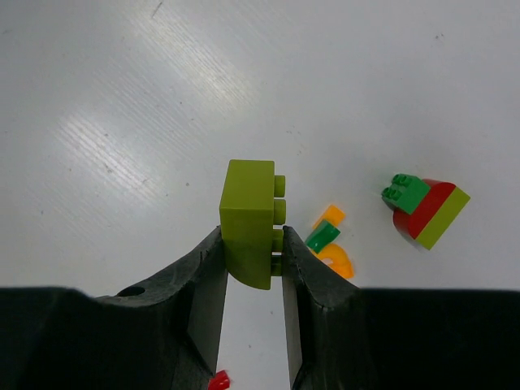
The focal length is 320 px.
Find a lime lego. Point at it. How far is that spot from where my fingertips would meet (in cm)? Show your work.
Where the fingertips would meet: pixel (255, 233), depth ≈ 14.9 cm
Lime lego: pixel (251, 219), depth ≈ 11.7 cm
Forward = object depth - fingertip depth = 11.7 - 14.9 = -3.2 cm
Right of the fingertips ≈ 0.0 cm
Down from the fingertips ≈ -0.9 cm
Total distance = sqrt(forward^2 + right^2 + down^2) = sqrt((-3.2)^2 + 0.0^2 + (-0.9)^2) = 3.3 cm
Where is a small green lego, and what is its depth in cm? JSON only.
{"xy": [322, 237], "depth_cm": 30.3}
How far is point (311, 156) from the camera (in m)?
0.313
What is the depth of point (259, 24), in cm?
29.1
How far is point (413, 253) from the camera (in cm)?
33.6
